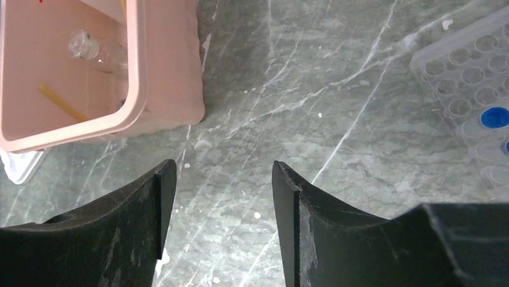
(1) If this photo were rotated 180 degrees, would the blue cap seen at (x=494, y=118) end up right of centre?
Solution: no
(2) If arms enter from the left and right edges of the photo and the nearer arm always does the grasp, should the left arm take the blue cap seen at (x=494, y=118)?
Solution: no
